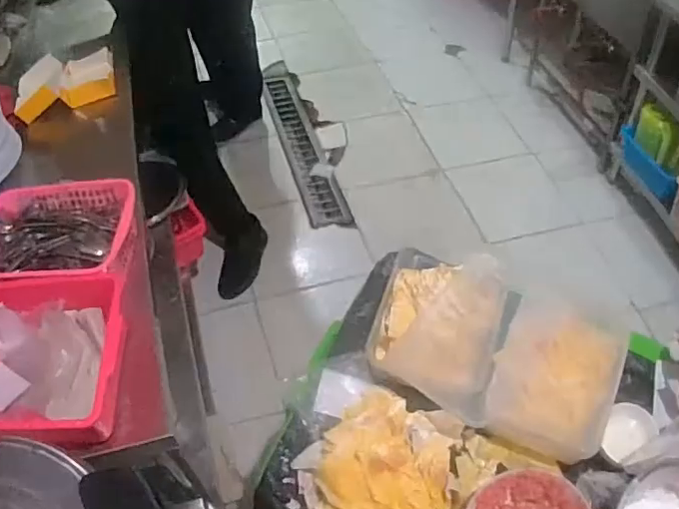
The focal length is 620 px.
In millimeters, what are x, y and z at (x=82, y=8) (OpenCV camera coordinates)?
(-800, -813, 1733)

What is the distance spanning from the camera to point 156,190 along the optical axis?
1.669 metres

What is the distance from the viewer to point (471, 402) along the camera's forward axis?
766mm

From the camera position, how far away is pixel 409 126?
2.646m

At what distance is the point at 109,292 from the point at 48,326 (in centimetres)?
14.4

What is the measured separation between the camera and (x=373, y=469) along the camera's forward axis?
700mm

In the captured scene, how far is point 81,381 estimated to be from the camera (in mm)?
823

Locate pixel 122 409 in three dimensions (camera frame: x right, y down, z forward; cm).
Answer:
(-30.2, 20.8, 79.3)

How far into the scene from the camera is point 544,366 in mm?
795

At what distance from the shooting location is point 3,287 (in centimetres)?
86.3

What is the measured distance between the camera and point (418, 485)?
0.686 m

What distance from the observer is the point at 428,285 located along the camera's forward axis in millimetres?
879

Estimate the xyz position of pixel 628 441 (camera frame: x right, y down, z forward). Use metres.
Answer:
(0.405, 0.246, 0.756)
